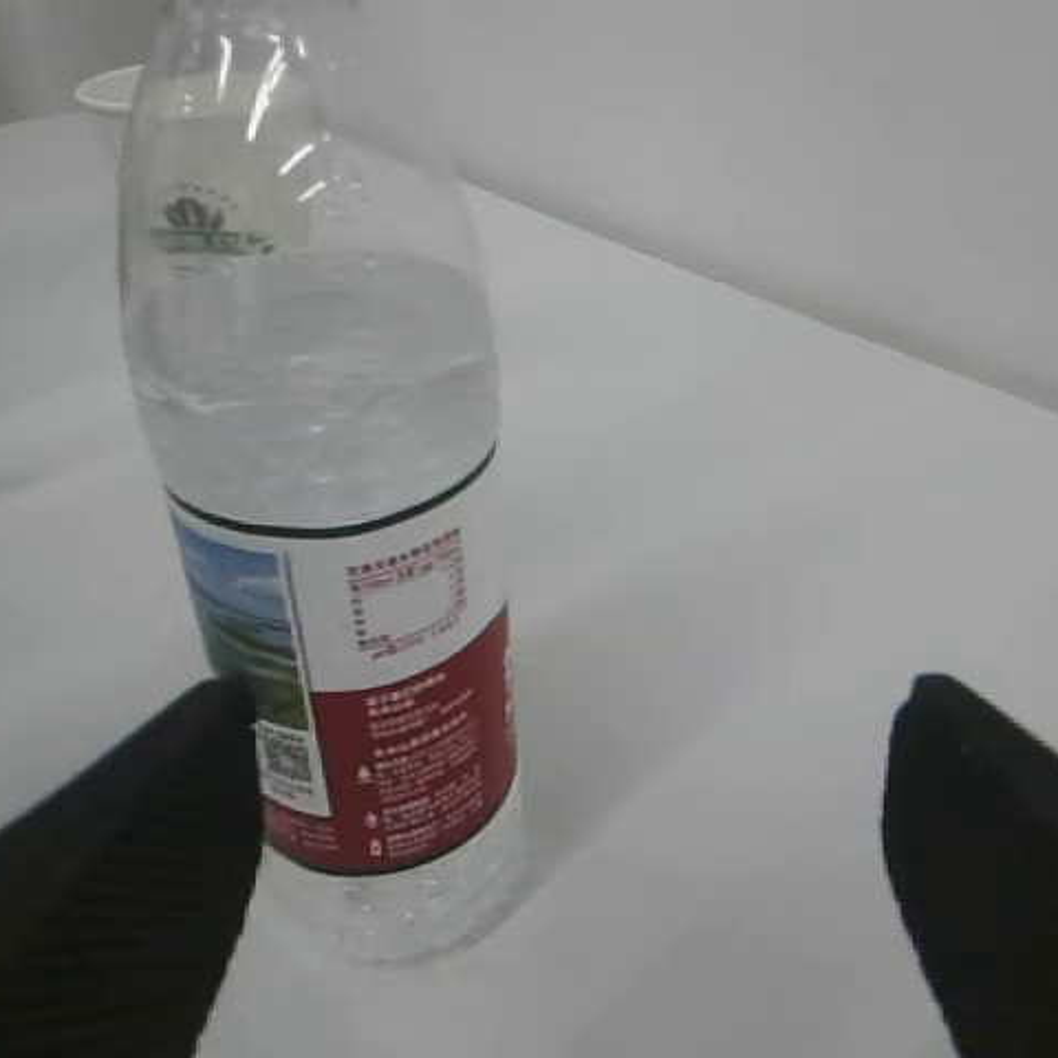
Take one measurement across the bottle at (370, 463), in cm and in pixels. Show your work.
True span ≈ 5.5 cm
Endpoints: (171, 503), (493, 440)
Apparent span = √((493 − 171)² + (503 − 440)²) = 328 px
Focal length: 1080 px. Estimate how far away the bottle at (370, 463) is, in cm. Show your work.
Distance from the camera = focal length × true span ÷ apparent span = 1080 × 5.5 ÷ 328 = 18.1 cm
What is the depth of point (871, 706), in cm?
31.2
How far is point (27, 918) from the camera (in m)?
0.070
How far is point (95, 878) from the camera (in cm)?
7.6
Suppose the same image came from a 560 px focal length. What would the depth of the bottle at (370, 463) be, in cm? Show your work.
Distance from the camera = focal length × true span ÷ apparent span = 560 × 5.5 ÷ 328 = 9.4 cm
